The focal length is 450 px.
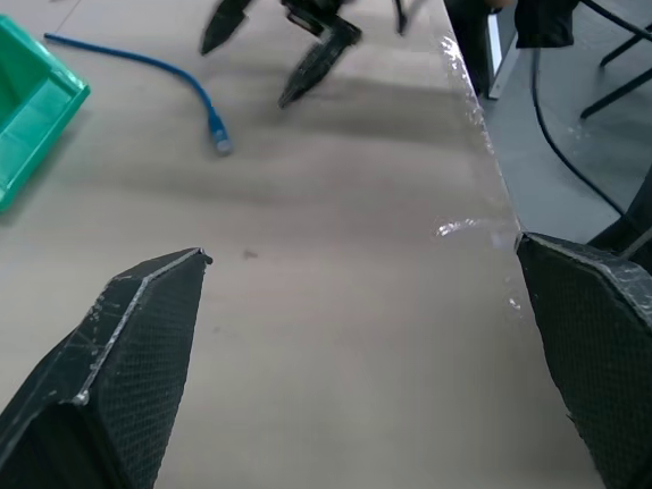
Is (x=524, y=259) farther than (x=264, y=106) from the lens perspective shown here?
No

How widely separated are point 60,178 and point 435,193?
0.817ft

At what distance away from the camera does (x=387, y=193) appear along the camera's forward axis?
298 millimetres

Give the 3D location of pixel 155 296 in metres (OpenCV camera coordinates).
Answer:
(-0.028, 0.009, 0.073)

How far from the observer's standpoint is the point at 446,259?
0.883ft

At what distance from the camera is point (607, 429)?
0.071 meters

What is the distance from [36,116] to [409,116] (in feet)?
0.854

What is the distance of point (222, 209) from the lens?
28.2cm

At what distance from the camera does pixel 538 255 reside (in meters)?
0.092

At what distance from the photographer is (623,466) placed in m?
0.068

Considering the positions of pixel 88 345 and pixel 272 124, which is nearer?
pixel 88 345

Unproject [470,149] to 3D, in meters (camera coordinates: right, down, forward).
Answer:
(0.107, -0.071, 0.330)

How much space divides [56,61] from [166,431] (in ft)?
0.991

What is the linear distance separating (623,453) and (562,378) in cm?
1.7

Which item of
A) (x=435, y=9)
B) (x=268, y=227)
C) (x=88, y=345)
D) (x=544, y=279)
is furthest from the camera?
(x=435, y=9)

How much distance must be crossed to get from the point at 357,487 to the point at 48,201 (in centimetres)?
24.6

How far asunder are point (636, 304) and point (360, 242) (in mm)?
209

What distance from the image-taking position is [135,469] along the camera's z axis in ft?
0.215

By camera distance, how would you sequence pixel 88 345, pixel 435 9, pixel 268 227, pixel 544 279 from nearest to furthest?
pixel 88 345, pixel 544 279, pixel 268 227, pixel 435 9

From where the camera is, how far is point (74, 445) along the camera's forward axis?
57 millimetres

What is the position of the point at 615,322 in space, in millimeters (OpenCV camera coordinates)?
(44, 12, 68)

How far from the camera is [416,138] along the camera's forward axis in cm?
33.2

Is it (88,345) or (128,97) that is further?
(128,97)
